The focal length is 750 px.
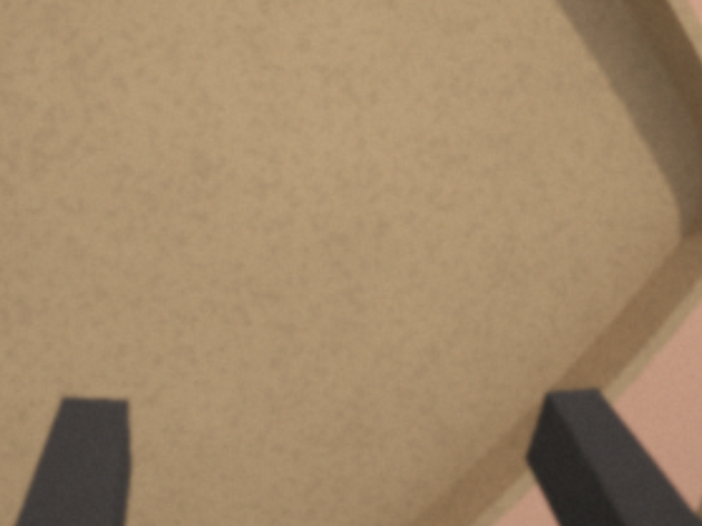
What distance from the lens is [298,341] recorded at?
0.213m

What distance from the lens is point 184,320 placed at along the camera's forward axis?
0.201m

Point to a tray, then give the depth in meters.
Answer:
[162,164], 0.189 meters

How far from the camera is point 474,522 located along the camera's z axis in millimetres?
226

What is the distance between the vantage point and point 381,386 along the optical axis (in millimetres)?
226

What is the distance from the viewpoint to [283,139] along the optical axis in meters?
0.198

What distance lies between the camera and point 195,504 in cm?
21.5

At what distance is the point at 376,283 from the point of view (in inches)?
8.56
